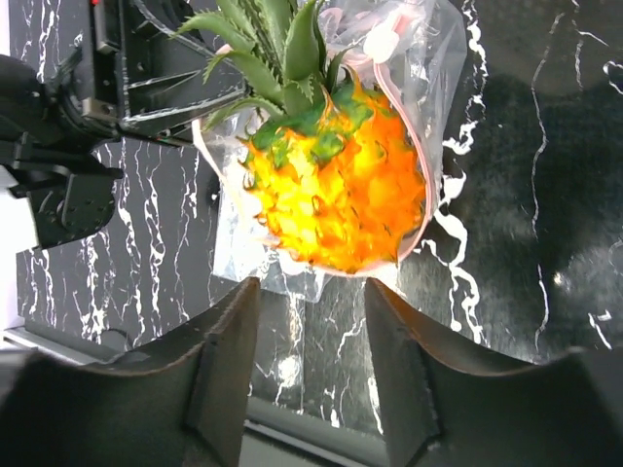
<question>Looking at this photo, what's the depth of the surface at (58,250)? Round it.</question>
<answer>Depth: 56 centimetres.</answer>
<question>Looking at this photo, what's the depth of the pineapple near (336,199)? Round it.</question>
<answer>Depth: 19 centimetres.</answer>
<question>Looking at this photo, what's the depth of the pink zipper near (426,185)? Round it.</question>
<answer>Depth: 21 centimetres.</answer>
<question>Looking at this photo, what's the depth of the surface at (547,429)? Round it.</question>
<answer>Depth: 4 centimetres.</answer>
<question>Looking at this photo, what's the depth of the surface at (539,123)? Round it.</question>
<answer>Depth: 24 centimetres.</answer>
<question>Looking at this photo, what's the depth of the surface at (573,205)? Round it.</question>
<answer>Depth: 23 centimetres.</answer>
